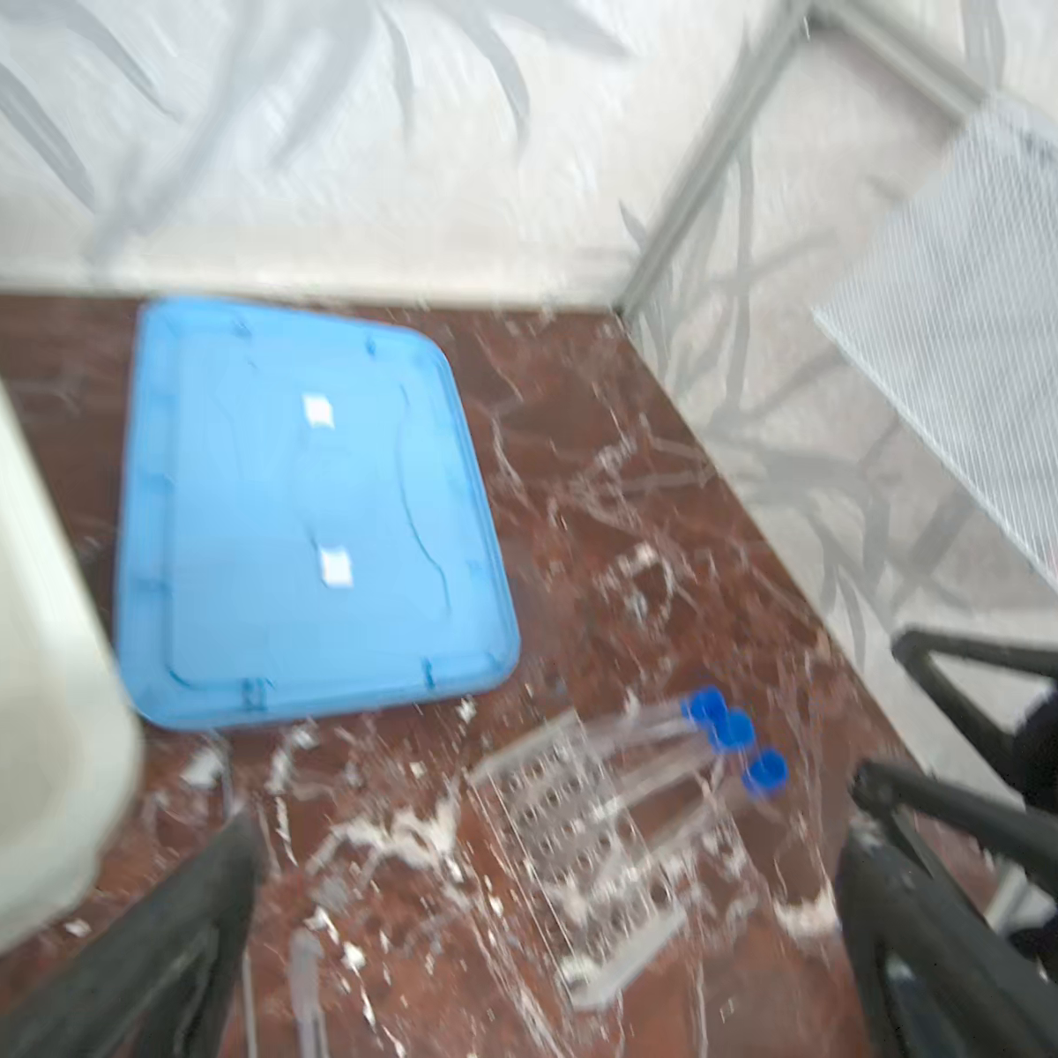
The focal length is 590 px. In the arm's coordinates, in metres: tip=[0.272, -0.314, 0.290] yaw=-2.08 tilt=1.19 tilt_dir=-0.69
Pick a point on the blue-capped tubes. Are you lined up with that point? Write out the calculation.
Blue-capped tubes: pixel (733, 730)
Spot straight below the gripper: (298, 993)
Error right in the image ≈ 0.304 m
Error up in the image ≈ 0.170 m
Image right, in the arm's axes = (cos(yaw), sin(yaw)) = (cos(-2.08), sin(-2.08)) = (-0.487, -0.873)
Image up, in the arm's axes = (-sin(yaw), cos(yaw)) = (0.873, -0.487)
Move = error right × image right + error up × image up = 0.304 × (-0.487, -0.873) + 0.170 × (0.873, -0.487) = (0.000, -0.348) m
New position = tip + move = (0.272, -0.314) + (0.000, -0.348) = (0.272, -0.662) m
Distance to move = √(0.000² + (-0.348)²) = 0.348 m
Lined up (within 0.02 m)? 0.348 ≥ 0.02, so no
